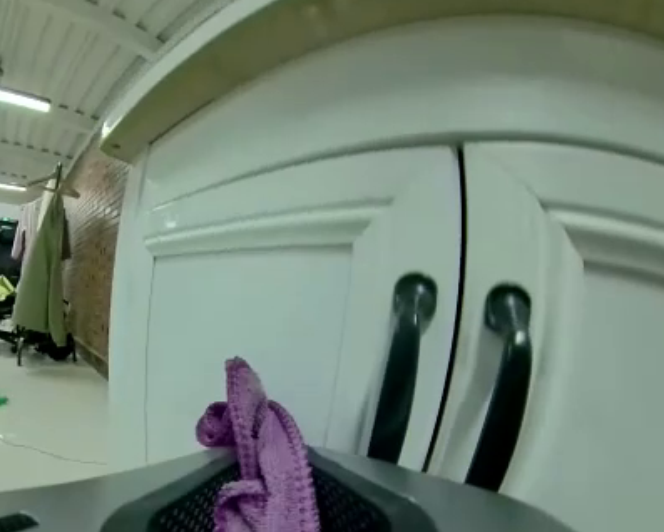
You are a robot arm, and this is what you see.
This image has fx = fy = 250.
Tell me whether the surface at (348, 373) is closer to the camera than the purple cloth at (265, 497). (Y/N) N
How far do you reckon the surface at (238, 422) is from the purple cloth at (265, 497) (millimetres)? 24 mm
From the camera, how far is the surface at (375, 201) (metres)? 0.124 m
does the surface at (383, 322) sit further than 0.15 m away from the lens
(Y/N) N
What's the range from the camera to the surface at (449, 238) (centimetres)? 10.9 cm
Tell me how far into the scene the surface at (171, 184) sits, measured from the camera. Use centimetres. 20.2 cm
